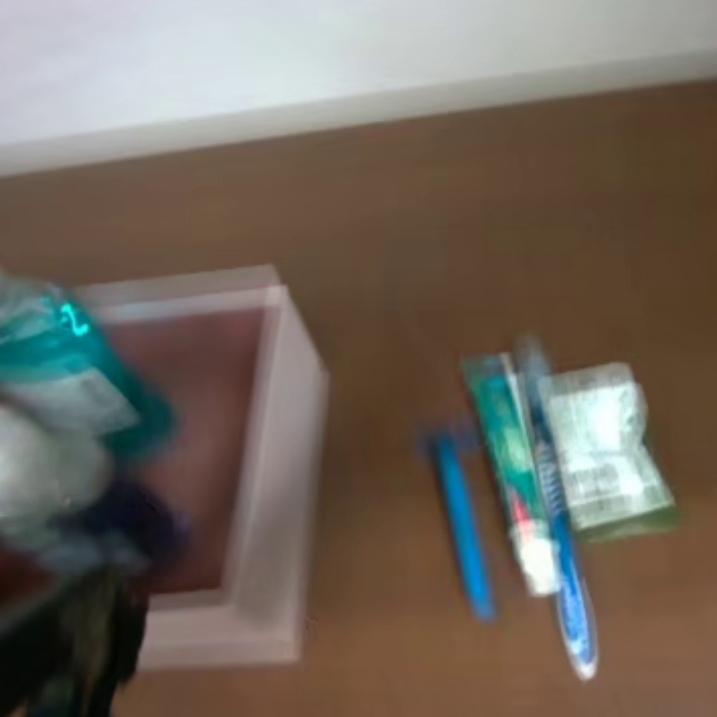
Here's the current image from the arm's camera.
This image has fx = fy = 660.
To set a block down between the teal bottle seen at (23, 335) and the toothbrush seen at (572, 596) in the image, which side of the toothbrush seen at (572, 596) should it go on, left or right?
left
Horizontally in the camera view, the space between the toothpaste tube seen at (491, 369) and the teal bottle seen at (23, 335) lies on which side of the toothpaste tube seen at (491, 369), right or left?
left
